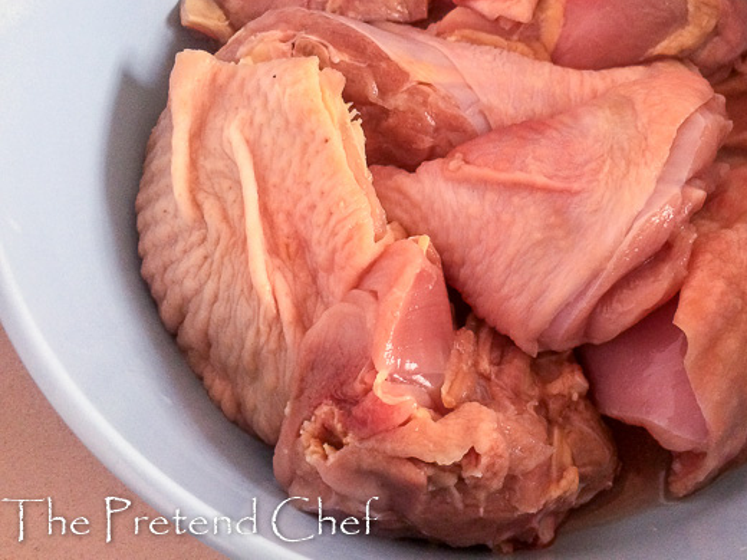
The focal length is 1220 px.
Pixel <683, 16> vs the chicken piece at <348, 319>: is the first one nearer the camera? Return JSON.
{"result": false}
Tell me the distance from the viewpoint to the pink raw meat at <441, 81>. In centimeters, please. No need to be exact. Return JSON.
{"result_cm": 29}
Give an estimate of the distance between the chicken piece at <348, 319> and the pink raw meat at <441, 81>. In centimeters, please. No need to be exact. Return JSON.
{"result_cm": 7}
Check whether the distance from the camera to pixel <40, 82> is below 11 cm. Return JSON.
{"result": false}
